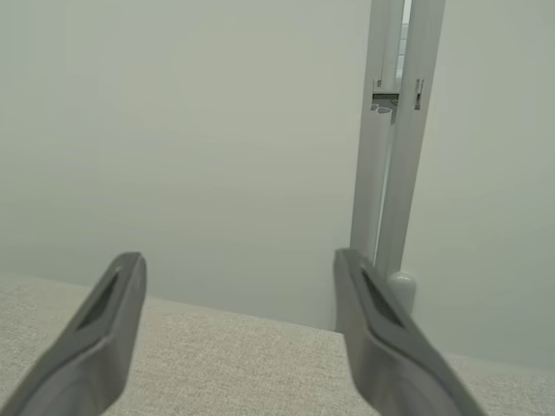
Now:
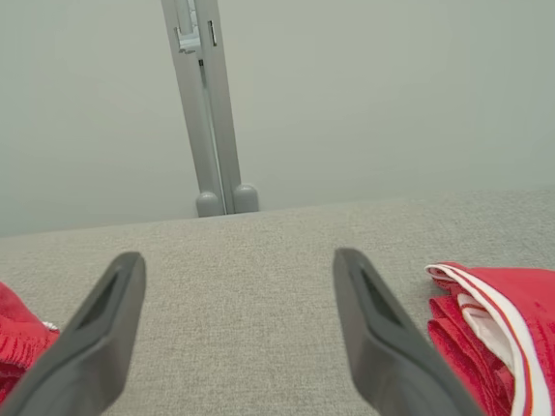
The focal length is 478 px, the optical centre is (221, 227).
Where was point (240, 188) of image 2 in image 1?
[397, 275]
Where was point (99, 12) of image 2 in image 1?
[287, 45]
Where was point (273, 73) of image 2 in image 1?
[483, 154]
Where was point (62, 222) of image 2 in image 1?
[183, 262]
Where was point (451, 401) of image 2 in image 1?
on the gripper
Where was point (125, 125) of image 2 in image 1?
[281, 176]
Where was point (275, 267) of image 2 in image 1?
out of view
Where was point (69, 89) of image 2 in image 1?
[229, 124]
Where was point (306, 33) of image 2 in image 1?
[544, 115]
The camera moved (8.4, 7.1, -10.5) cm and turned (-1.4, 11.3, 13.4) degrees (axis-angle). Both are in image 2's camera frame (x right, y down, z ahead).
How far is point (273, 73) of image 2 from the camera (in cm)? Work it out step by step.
In image 1: (483, 154)
Lens distortion: small
With the camera's turn undone = (483, 154) rotated by (1.4, -11.3, -13.4) degrees = (350, 104)
Disparity in x = 350 - 273 = 77 px
Pixels from centre = 350 - 221 = 129 px
Depth = (focal length * move right - pixels from centre * move ahead) / disparity = (478 * 8.4 - 129 * (-10.5)) / 77 = (4015.2 - (-1354.5)) / 77 = 5369.7 / 77 = 69.7 cm
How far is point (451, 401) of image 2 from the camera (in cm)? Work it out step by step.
In image 1: it moves with the camera, so can't triangulate
Depth ≈ 7.1 cm
